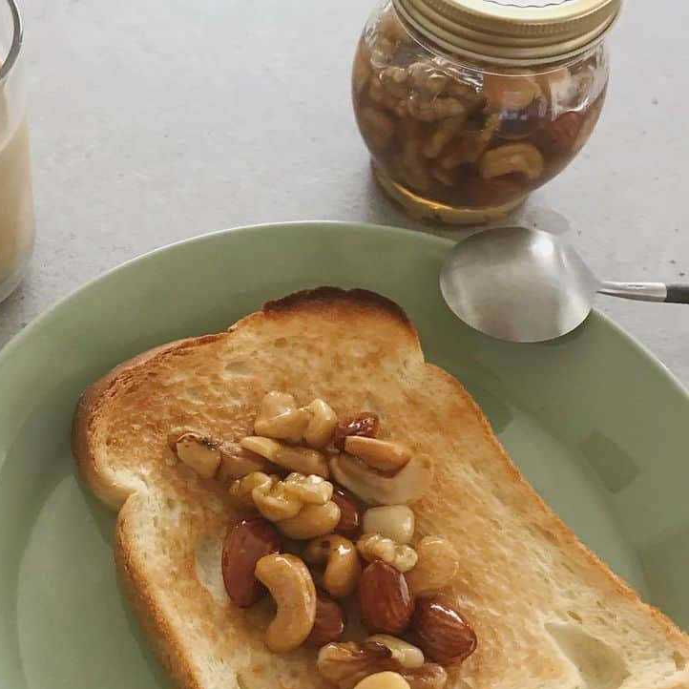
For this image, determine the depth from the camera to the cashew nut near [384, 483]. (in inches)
That's 16.3 inches.
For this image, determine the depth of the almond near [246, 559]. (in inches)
That's 15.8 inches.
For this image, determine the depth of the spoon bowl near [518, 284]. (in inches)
That's 17.2 inches.
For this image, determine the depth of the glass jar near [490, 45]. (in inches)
That's 15.9 inches.
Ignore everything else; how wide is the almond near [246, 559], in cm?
1.2 centimetres or so.
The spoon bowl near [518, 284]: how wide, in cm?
Just about 3.0 centimetres.
